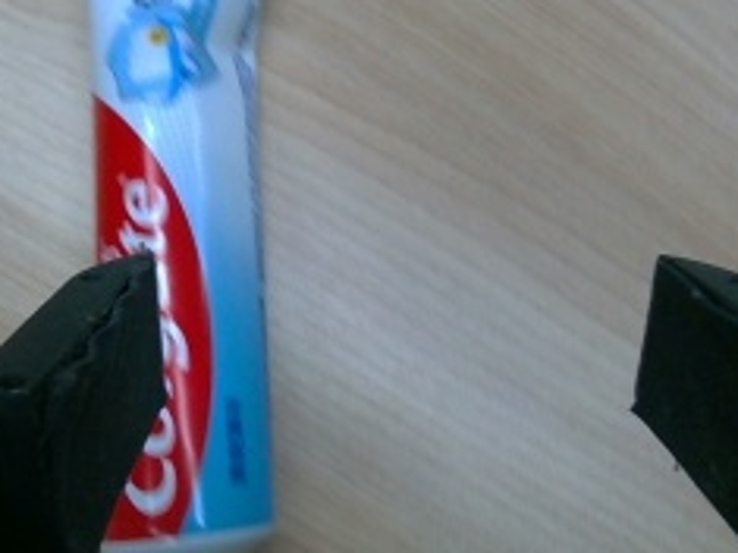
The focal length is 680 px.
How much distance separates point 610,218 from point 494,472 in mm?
83

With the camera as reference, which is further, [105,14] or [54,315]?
[105,14]

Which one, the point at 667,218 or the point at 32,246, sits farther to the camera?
the point at 667,218

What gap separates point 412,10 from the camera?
0.212 m

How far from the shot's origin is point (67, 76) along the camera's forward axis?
18.7 centimetres

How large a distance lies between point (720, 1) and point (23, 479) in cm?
25.6

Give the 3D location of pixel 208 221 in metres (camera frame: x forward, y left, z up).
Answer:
(0.157, 0.037, 0.013)

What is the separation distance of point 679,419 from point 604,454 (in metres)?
0.108

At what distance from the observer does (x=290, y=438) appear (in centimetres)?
17.6

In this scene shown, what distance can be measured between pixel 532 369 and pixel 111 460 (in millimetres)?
136

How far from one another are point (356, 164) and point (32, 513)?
14.5 centimetres

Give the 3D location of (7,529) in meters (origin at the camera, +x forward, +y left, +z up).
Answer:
(0.066, 0.036, -0.025)

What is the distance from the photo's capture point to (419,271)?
0.633ft

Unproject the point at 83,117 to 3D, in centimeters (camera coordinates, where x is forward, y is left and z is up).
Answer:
(18.5, 8.0, 4.4)

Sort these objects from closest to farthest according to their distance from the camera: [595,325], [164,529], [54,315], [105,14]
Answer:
[54,315], [164,529], [105,14], [595,325]

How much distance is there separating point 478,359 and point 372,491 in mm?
46

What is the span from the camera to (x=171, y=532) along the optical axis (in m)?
0.147

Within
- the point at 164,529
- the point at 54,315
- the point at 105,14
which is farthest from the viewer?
the point at 105,14

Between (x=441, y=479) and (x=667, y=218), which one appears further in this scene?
(x=667, y=218)

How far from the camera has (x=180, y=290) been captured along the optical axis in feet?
0.498

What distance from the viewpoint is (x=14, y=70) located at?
18.5 cm

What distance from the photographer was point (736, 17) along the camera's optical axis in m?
0.234

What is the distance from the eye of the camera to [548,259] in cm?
20.1
